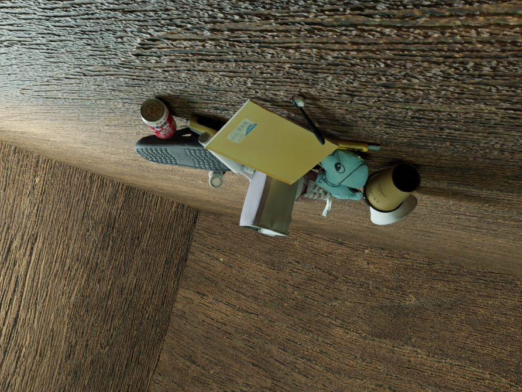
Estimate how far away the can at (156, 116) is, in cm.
111.2
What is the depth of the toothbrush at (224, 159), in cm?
115.0
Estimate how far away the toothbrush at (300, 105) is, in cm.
89.3
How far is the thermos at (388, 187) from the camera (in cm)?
110.4
